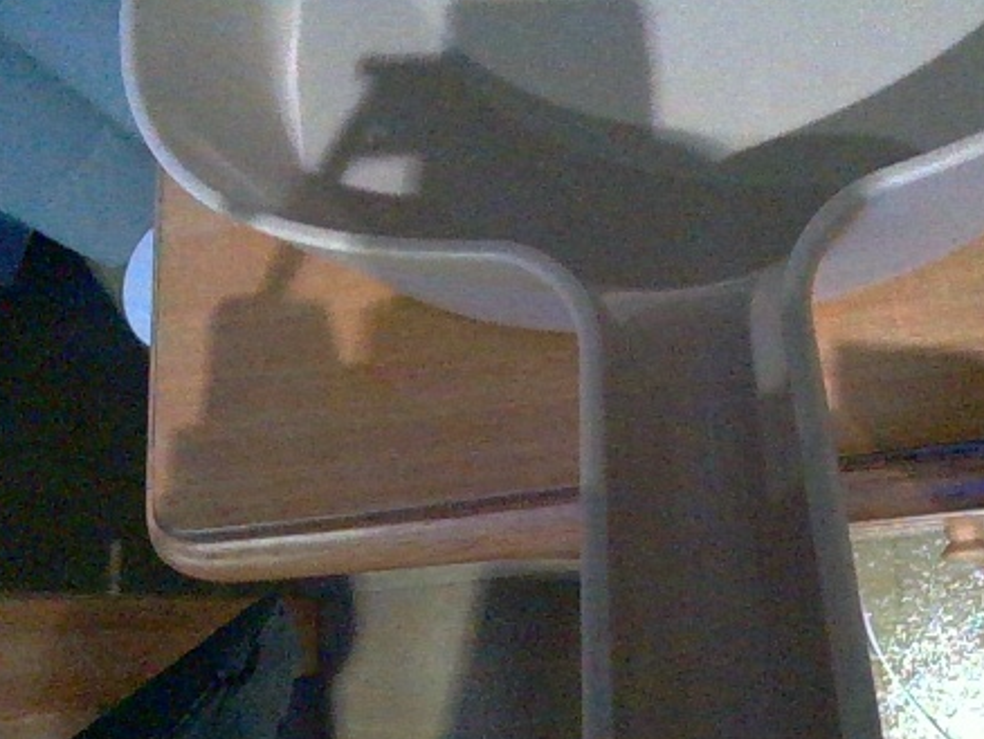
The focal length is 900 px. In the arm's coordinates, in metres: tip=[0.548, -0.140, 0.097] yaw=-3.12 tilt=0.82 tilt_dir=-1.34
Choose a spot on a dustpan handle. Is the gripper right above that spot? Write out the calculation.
Dustpan handle: at (695, 641)
Going straight down, the gripper lands at: (648, 637)
Error right in the image ≈ 0.005 m
Error up in the image ≈ 0.000 m
Image right, in the arm's axes = (cos(yaw), sin(yaw)) = (cos(-3.12), sin(-3.12)) = (-1.000, -0.022)
Image up, in the arm's axes = (-sin(yaw), cos(yaw)) = (0.022, -1.000)
Move = error right · image right + error up · image up = 0.005 · (-1.000, -0.022) + 0.000 · (0.022, -1.000) = (-0.005, 0.000) m
Target = tip + move = (0.548, -0.140) + (-0.005, 0.000) = (0.543, -0.140) m
Distance to move = √((-0.005)² + 0.000²) = 0.005 m
Lined up (within 0.02 m)? 0.005 < 0.02, so yes
